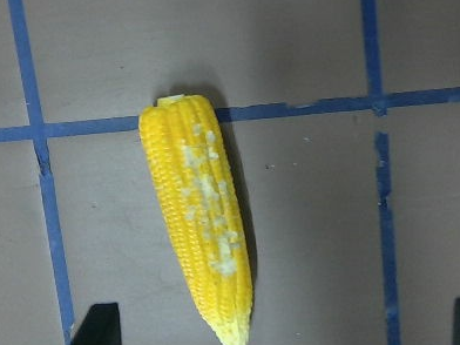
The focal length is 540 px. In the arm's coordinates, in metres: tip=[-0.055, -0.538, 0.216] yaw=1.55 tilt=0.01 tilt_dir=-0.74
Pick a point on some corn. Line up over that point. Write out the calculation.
Corn: pixel (181, 134)
Going straight down, the gripper lands at: (262, 160)
Offset right in the image ≈ -0.052 m
Offset up in the image ≈ 0.027 m
Image right, in the arm's axes = (cos(yaw), sin(yaw)) = (cos(1.55), sin(1.55)) = (0.021, 1.000)
Image up, in the arm's axes = (-sin(yaw), cos(yaw)) = (-1.000, 0.021)
Move = offset right × image right + offset up × image up = -0.052 × (0.021, 1.000) + 0.027 × (-1.000, 0.021) = (-0.028, -0.051) m
New position = tip + move = (-0.055, -0.538) + (-0.028, -0.051) = (-0.083, -0.589) m
Distance to move = √((-0.028)² + (-0.051)²) = 0.058 m
Lined up before the move (within 0.02 m)? 0.058 ≥ 0.02, so no
